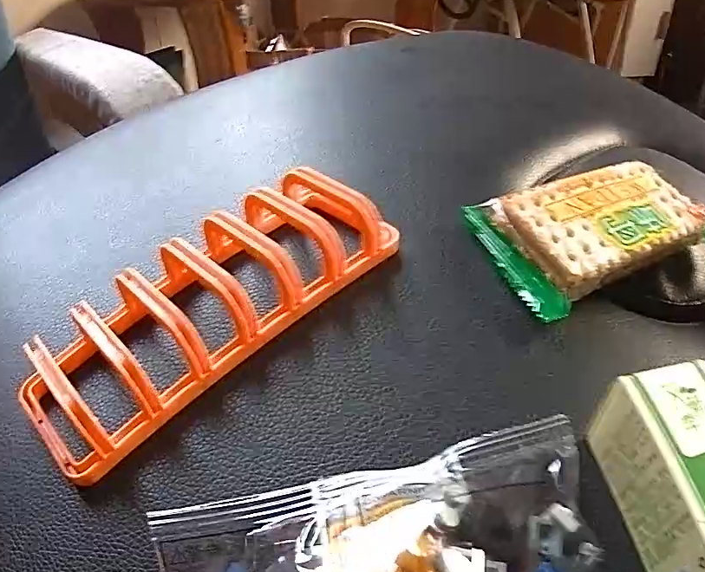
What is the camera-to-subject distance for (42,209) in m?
0.246

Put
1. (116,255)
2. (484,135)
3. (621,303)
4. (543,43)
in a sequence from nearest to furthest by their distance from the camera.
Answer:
(621,303), (116,255), (484,135), (543,43)

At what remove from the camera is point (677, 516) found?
9.6cm

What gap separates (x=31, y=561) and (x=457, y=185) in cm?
22.1

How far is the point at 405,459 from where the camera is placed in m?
0.138

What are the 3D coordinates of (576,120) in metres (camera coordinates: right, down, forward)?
(0.136, -0.112, 0.307)

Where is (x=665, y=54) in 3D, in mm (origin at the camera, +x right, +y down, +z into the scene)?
(1181, -1013, 1726)

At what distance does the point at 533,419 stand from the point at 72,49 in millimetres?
617

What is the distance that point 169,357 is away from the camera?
0.168 metres

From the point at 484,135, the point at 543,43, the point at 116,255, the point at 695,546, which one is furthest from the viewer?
the point at 543,43

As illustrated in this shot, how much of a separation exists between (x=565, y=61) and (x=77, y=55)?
0.473 m

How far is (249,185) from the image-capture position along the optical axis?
242mm

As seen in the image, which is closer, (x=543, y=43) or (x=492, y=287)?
(x=492, y=287)

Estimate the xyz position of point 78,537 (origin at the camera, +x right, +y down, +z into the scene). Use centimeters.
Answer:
(-7.8, 6.5, 12.2)

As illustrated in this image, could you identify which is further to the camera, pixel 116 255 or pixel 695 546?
pixel 116 255

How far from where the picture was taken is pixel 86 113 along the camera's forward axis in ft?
1.426

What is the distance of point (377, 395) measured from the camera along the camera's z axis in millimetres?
154

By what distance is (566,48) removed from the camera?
5.085 feet

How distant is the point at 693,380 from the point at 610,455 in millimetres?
31

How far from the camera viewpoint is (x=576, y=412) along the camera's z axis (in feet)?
0.486

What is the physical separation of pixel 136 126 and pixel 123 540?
0.846ft

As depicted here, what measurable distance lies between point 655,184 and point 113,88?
404mm

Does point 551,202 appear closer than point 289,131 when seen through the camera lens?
Yes
